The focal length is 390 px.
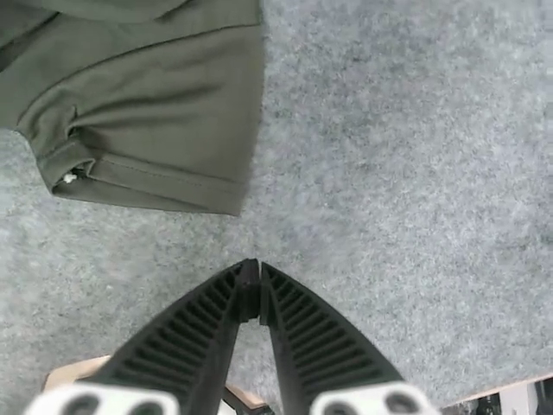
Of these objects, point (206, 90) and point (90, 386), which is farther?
point (206, 90)

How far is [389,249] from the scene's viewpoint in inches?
9.64

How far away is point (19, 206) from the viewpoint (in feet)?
0.70

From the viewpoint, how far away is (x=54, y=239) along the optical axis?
21.9 centimetres

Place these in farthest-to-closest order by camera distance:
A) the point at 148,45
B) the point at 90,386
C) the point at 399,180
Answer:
the point at 399,180, the point at 148,45, the point at 90,386

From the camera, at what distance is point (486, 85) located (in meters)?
0.24

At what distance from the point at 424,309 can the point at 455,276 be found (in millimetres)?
29

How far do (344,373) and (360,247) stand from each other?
161mm

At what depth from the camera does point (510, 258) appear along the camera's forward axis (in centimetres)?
25.7

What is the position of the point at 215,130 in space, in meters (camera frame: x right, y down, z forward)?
(-0.039, -0.043, 0.219)

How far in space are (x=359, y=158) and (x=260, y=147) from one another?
0.06 meters

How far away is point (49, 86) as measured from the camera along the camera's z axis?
205 millimetres

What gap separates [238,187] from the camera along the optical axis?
22.5 cm

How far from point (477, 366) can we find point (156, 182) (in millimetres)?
243

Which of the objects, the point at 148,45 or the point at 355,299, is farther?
the point at 355,299

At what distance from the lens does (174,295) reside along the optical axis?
23.1cm

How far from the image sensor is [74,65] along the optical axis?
20.5cm

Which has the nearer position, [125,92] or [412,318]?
[125,92]

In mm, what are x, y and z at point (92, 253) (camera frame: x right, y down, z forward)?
(-110, 26, 223)

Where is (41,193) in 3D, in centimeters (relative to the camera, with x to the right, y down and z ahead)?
(-13.4, -0.8, 21.4)

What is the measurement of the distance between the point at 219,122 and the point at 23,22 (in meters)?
0.11

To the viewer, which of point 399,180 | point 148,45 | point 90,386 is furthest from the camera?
point 399,180

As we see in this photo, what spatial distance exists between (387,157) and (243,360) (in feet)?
0.51
